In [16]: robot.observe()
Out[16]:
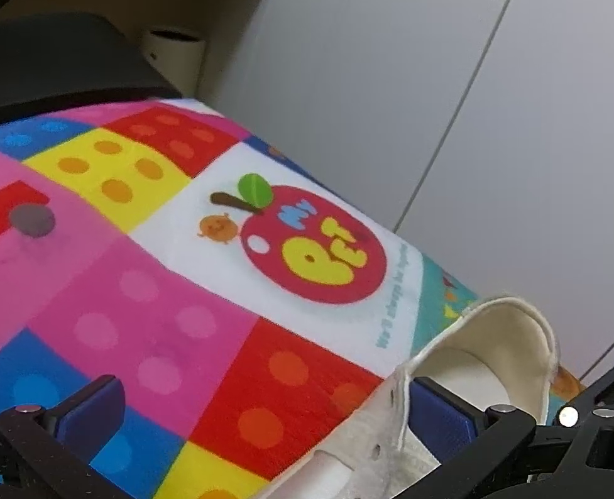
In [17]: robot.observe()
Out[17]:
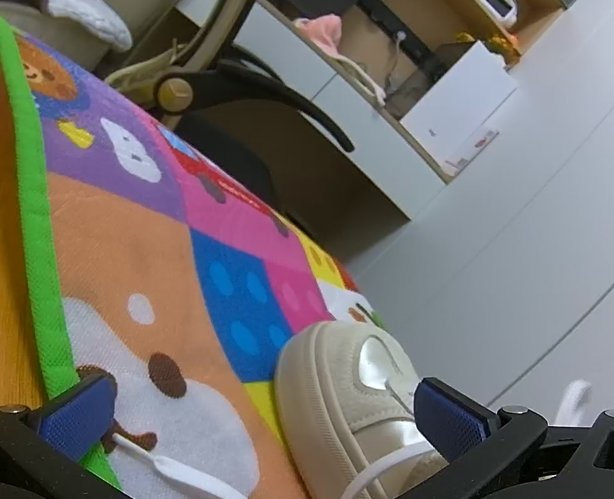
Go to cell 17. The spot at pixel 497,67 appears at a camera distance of 138.3 cm.
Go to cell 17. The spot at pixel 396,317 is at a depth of 116.3 cm.
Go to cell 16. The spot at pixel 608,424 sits 8.6 cm from the camera.
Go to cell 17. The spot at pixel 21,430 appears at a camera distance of 7.5 cm.
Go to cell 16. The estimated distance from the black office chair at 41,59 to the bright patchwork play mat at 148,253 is 64.3 cm.
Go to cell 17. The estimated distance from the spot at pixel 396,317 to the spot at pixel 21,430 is 113.1 cm.
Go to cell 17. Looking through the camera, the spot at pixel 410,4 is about 162.6 cm away.
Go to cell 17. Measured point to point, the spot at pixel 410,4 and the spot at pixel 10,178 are 178.8 cm apart.
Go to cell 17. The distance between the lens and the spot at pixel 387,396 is 20.4 cm.
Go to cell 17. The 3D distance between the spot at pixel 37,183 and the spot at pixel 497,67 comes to 153.5 cm.
